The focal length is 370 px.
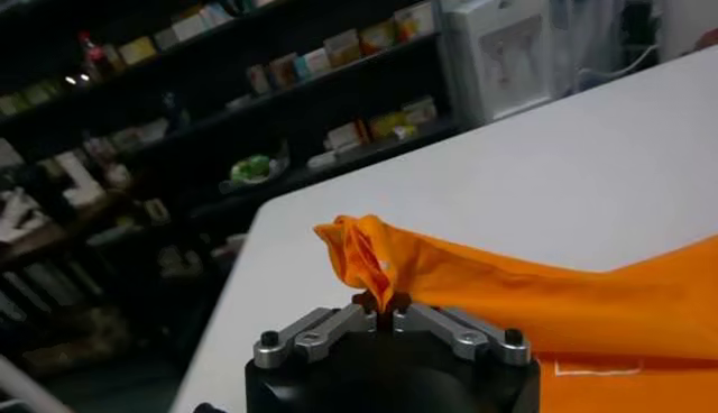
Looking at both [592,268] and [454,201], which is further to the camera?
[454,201]

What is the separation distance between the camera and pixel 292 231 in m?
0.577

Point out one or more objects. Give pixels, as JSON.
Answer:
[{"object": "cloth", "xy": [376, 264]}]

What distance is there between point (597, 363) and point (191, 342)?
1839 mm

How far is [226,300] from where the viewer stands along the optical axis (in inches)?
19.03

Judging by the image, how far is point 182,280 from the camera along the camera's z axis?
2.159 meters

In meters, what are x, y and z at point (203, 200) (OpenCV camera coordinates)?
(-0.808, -0.049, 1.869)

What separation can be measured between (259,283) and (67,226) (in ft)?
3.613

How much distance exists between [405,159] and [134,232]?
1.747 metres

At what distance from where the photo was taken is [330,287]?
0.429m

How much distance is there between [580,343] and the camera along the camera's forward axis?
0.771 feet

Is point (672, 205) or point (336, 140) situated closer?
point (672, 205)

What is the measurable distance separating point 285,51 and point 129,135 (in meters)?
0.866

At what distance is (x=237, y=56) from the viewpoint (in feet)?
5.606

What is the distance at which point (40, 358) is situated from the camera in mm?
1875

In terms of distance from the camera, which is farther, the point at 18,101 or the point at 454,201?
the point at 18,101

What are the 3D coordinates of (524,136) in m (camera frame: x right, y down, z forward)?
(0.249, -0.113, 0.564)

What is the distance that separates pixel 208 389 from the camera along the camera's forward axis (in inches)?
14.38
